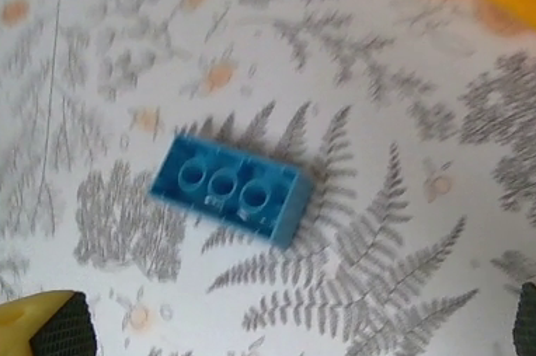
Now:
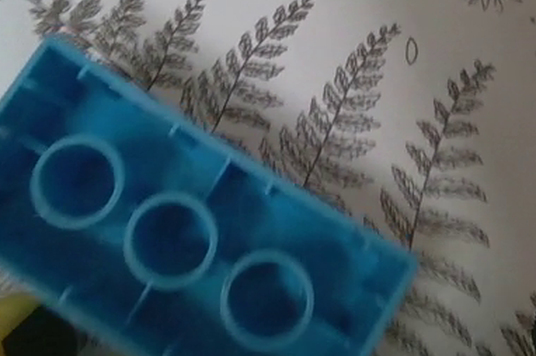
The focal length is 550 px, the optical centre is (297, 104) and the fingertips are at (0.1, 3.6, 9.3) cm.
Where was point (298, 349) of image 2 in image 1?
[266, 211]
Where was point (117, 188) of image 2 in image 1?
[204, 174]
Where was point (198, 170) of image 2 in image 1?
[232, 164]
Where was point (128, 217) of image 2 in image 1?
[209, 181]
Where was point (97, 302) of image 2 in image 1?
[201, 207]
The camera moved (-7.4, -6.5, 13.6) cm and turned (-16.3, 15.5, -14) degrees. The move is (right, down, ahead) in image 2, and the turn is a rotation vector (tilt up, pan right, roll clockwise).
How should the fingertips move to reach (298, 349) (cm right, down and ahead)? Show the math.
In image 1: (266, 211)
Lens distortion: small
Corrected for the turn = (266, 211) rotated by (16.3, -15.5, 14) degrees = (105, 25)
Disparity in y = 25 − 349 = -324 px
Pixels from centre = 25 − 104 = -79 px
Depth = (focal length × move down − pixels from centre × move ahead) ÷ disparity = (550 × (-6.5) − (-79) × 13.6) ÷ (-324) = (-3575 − (-1074.4)) ÷ (-324) = -2500.6 ÷ (-324) = 7.7 cm
Right of the camera = (x − centre x) × depth ÷ focal length = (298 − 297) × 7.7 ÷ 550 = 0.0 cm
Down from the camera = (y − centre y) × depth ÷ focal length = (349 − 104) × 7.7 ÷ 550 = 3.4 cm
From the fingertips = (right, down, depth) − fingertips = (0.0, 3.4, 7.7) − (0.1, 3.6, 9.3) = (-0.1, -0.2, -1.6) cm
Would closing now pinch that exact spot? yes
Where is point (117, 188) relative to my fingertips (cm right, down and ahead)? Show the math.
In image 1: (204, 174)
Lens distortion: small
Corrected for the turn = (204, 174) rotated by (16.3, -15.5, 14) degrees = (42, -31)
Disparity in y = -31 − 188 = -219 px
Pixels from centre = -31 − 104 = -135 px
Depth = (focal length × move down − pixels from centre × move ahead) ÷ disparity = (550 × (-6.5) − (-135) × 13.6) ÷ (-219) = (-3575 − (-1836)) ÷ (-219) = -1739 ÷ (-219) = 7.9 cm
Right of the camera = (x − centre x) × depth ÷ focal length = (117 − 297) × 7.9 ÷ 550 = -2.6 cm
Down from the camera = (y − centre y) × depth ÷ focal length = (188 − 104) × 7.9 ÷ 550 = 1.2 cm
From the fingertips = (right, down, depth) − fingertips = (-2.6, 1.2, 7.9) − (0.1, 3.6, 9.3) = (-2.7, -2.4, -1.4) cm
Would closing now pinch that exact spot? no
